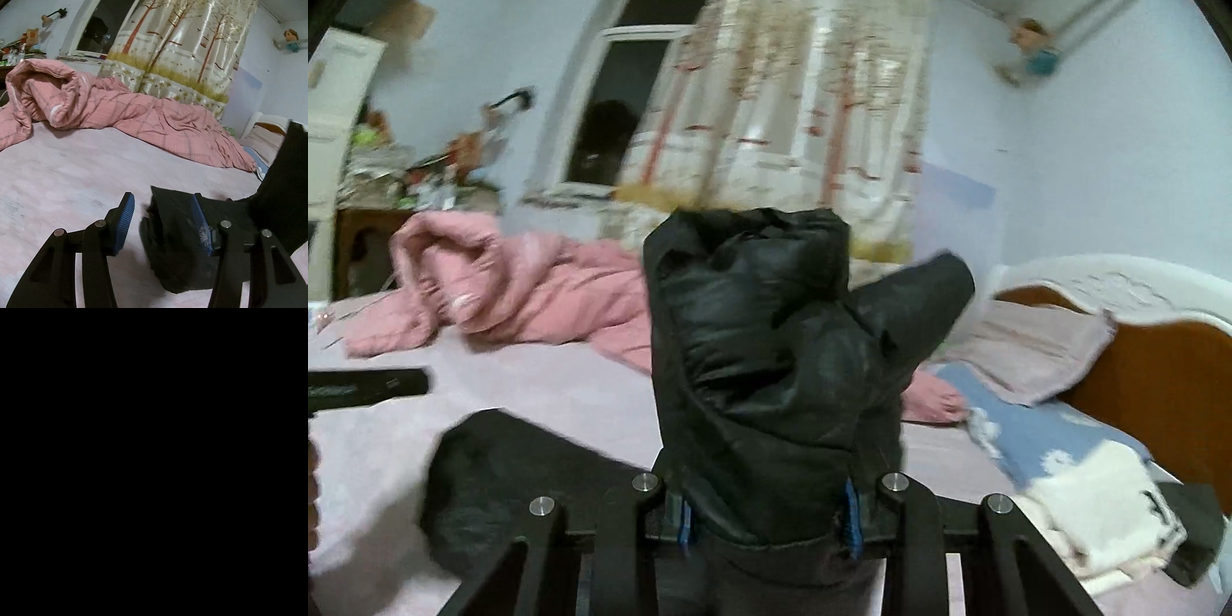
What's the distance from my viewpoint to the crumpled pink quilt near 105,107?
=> about 22.1 in
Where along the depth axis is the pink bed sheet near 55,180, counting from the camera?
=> about 10.4 in
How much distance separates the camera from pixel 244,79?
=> about 47.1 in
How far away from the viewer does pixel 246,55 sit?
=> about 41.8 in
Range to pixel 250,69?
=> about 44.8 in
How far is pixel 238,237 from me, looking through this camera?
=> about 2.3 in
